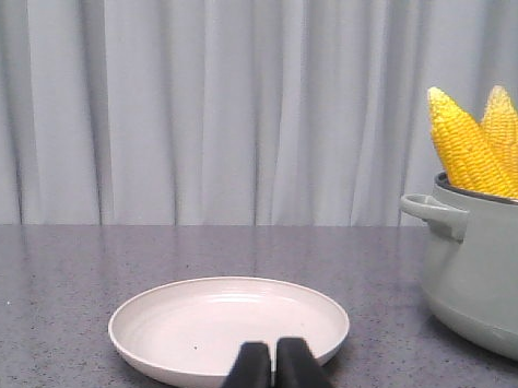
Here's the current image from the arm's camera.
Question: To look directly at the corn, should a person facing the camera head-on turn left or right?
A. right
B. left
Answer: B

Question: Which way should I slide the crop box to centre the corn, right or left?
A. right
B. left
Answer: A

